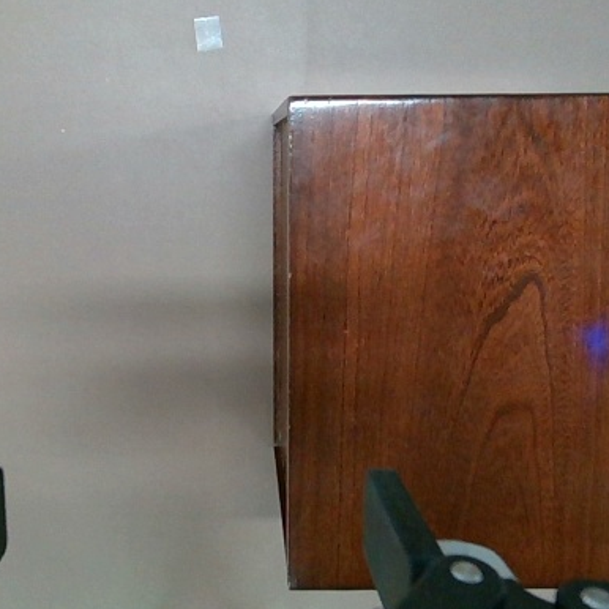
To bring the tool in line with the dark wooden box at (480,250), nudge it right.
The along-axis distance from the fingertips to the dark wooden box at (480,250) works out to 9.1 in.
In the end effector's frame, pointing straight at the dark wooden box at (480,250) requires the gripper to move up.
